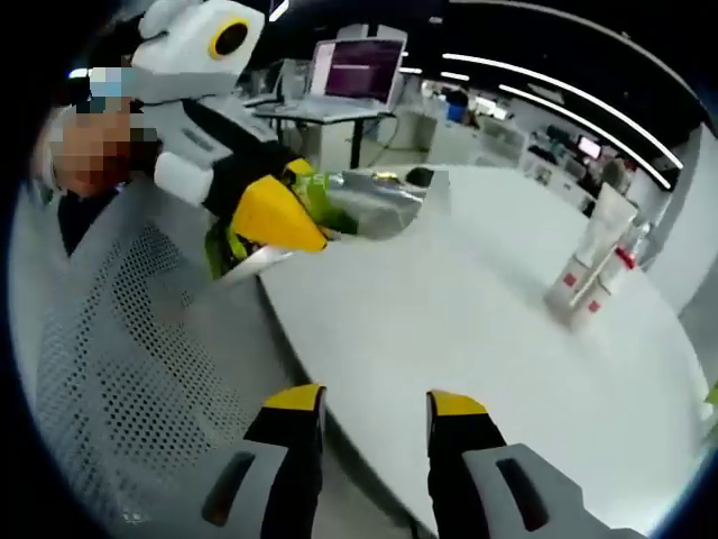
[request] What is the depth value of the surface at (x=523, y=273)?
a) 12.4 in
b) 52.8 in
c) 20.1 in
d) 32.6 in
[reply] a)
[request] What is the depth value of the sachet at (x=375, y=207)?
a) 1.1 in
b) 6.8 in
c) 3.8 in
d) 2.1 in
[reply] c)
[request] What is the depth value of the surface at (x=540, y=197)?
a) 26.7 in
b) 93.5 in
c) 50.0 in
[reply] a)
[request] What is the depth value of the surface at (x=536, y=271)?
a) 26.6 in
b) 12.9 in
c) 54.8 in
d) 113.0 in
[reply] b)
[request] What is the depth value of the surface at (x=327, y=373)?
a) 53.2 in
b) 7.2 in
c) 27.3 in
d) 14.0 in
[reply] b)
